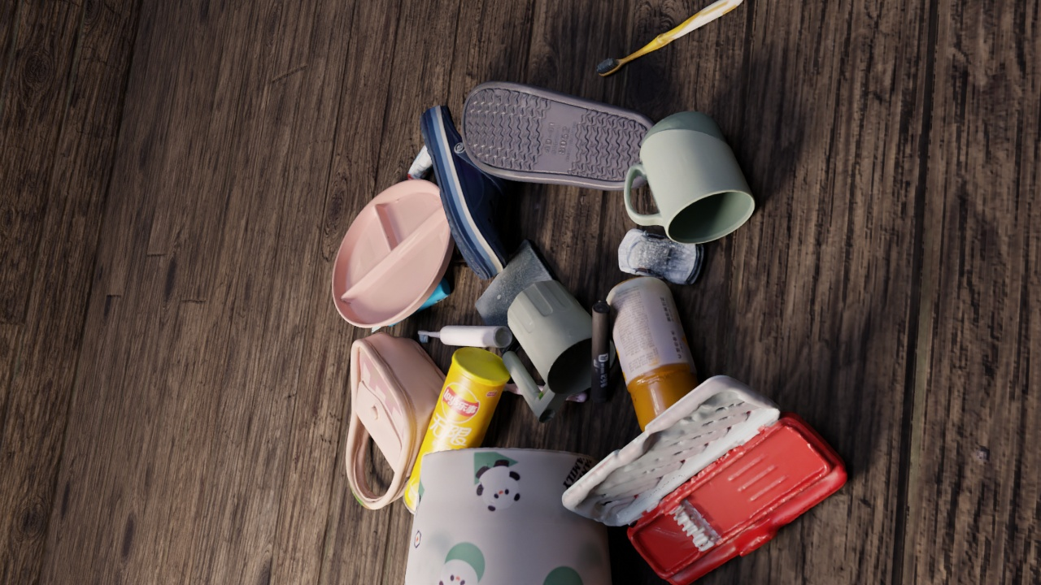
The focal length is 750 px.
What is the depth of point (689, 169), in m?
0.67
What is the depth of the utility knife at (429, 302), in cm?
108.8
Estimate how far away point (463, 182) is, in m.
0.91
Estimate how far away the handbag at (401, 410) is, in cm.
103.2
